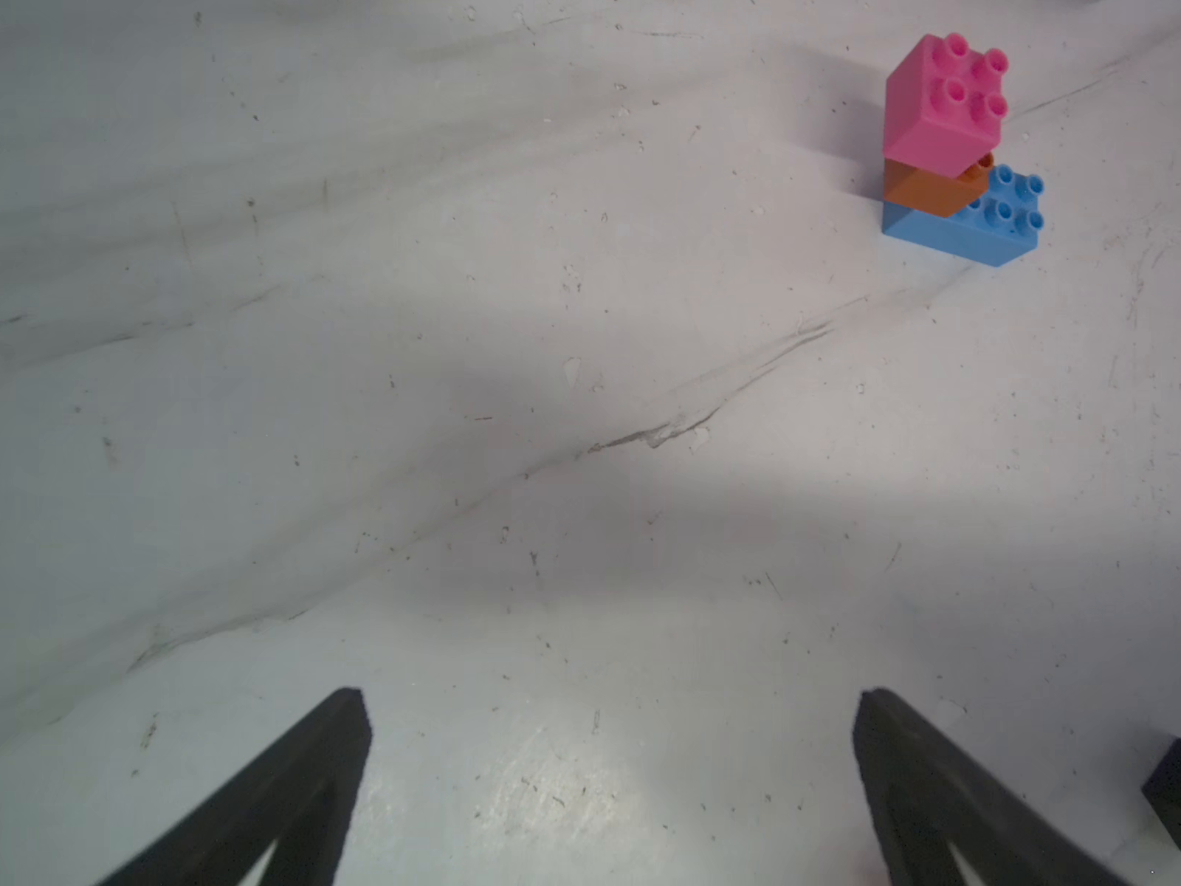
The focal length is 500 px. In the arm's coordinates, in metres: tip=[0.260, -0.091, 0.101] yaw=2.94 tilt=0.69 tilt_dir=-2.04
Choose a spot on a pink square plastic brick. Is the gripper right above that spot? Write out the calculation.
Pink square plastic brick: at (947, 105)
Spot straight below the gripper: (571, 636)
Gap right in the picture ~ 0.116 m
Gap up in the picture ~ 0.163 m
Picture right, in the arm's axes = (cos(yaw), sin(yaw)) = (cos(2.94), sin(2.94)) = (-0.980, 0.200)
Picture up, in the arm's axes = (-sin(yaw), cos(yaw)) = (-0.200, -0.980)
Move = gap right * picture right + gap up * picture up = 0.116 * (-0.980, 0.200) + 0.163 * (-0.200, -0.980) = (-0.146, -0.137) m
Target = tip + move = (0.260, -0.091) + (-0.146, -0.137) = (0.114, -0.228) m
Distance to move = sqrt((-0.146)**2 + (-0.137)**2) = 0.200 m
Lined up (within 0.02 m)? 0.200 >= 0.02, so no
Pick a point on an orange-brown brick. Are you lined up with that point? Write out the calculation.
Orange-brown brick: at (917, 189)
Spot straight below the gripper: (571, 636)
Gap right in the picture ~ 0.132 m
Gap up in the picture ~ 0.159 m
Picture right, in the arm's axes = (cos(yaw), sin(yaw)) = (cos(2.94), sin(2.94)) = (-0.980, 0.200)
Picture up, in the arm's axes = (-sin(yaw), cos(yaw)) = (-0.200, -0.980)
Move = gap right * picture right + gap up * picture up = 0.132 * (-0.980, 0.200) + 0.159 * (-0.200, -0.980) = (-0.161, -0.129) m
Target = tip + move = (0.260, -0.091) + (-0.161, -0.129) = (0.099, -0.220) m
Distance to move = sqrt((-0.161)**2 + (-0.129)**2) = 0.206 m
Lined up (within 0.02 m)? 0.206 >= 0.02, so no
